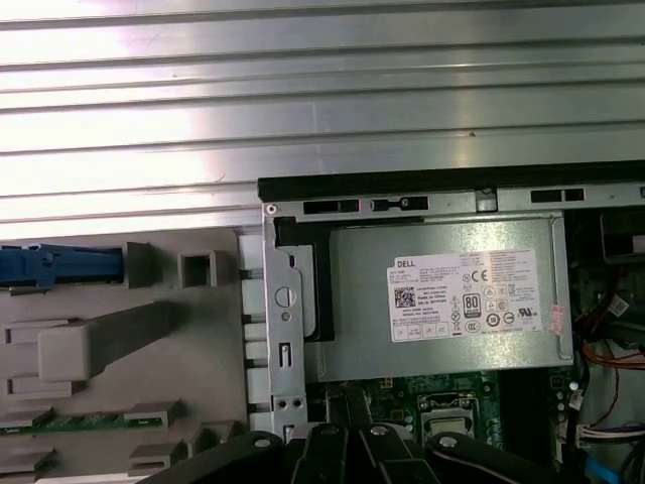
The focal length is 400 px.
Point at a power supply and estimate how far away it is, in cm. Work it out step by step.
Pixel: (443, 301)
Opposite edges: (429, 220), (440, 373)
Size in the image = √((440 - 429)² + (373 - 220)²) = 153 px
Physical size ≈ 7.7 cm
Depth = focal length · physical size / size in the image = 400 · 7.7 / 153 = 20.1 cm
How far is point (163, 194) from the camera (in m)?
0.36
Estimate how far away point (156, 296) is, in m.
0.35
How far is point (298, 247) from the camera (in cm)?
18.8
